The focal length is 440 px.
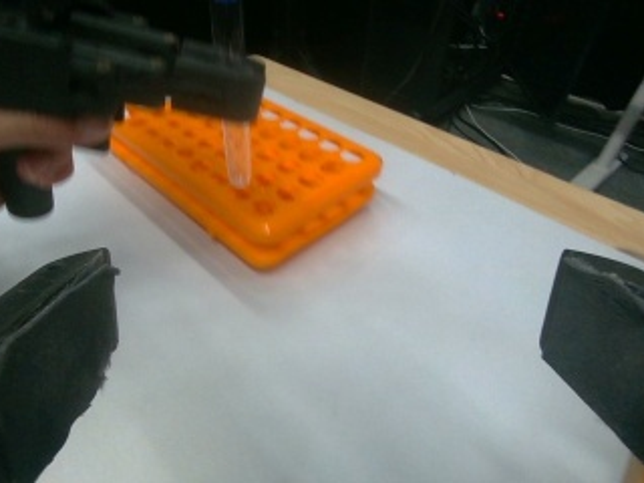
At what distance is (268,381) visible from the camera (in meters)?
0.24

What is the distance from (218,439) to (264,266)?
0.362ft

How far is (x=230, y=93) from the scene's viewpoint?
7.59 inches

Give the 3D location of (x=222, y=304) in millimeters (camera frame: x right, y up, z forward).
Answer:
(-65, -41, 281)

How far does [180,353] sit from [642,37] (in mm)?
2134

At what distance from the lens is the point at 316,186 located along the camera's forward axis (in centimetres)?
30.8

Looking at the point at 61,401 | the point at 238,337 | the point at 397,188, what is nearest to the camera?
the point at 61,401

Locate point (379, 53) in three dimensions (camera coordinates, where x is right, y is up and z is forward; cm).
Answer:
(19.2, 64.0, 150.5)

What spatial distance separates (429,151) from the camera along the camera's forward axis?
0.47 m

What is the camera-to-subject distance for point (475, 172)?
1.465 feet

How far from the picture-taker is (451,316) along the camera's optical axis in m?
0.29

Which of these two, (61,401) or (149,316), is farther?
(149,316)

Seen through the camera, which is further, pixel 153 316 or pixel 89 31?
pixel 153 316

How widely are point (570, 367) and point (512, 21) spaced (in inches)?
83.02

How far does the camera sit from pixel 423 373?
25.5 cm

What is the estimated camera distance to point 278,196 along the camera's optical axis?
29.6 centimetres

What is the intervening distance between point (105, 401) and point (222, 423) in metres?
0.07

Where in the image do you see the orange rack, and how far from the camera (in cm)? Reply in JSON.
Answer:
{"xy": [290, 190], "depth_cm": 29.8}
